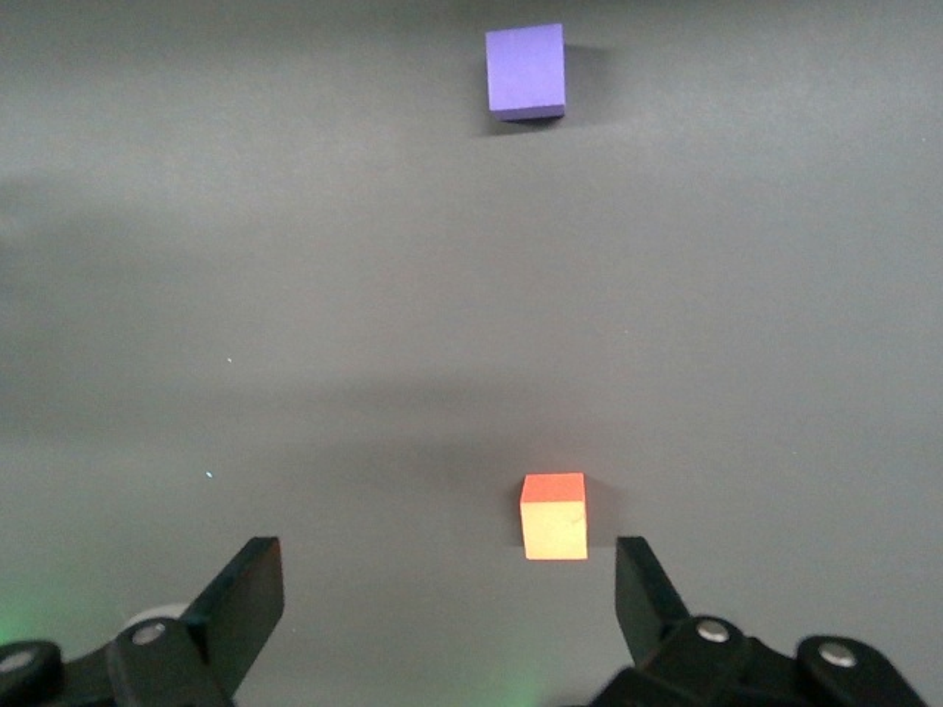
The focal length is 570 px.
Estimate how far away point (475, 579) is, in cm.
65.0
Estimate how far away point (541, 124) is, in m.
0.52
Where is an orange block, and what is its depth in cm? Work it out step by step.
Location: (551, 497)
Endpoints: (551, 473), (555, 558)
Span in the image = √((555 - 551)² + (558 - 473)²) = 85 px
Real span ≈ 8.4 cm
Depth = focal length × real span / span in the image = 570 × 8.4 / 85 = 56.3 cm
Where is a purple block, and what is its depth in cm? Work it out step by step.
Location: (525, 58)
Endpoints: (489, 74), (564, 70)
Span in the image = √((564 - 489)² + (74 - 70)²) = 75 px
Real span ≈ 6.0 cm
Depth = focal length × real span / span in the image = 570 × 6.0 / 75 = 45.6 cm
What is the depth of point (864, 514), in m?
0.55
